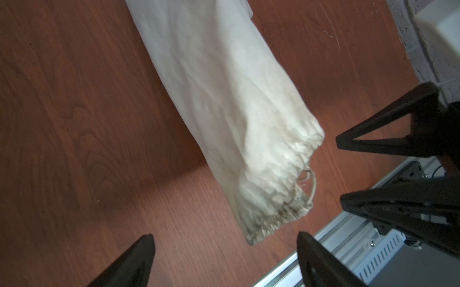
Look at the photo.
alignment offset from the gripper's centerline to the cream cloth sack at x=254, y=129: 2 cm right, 5 cm up
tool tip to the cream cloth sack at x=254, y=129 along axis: 4 cm
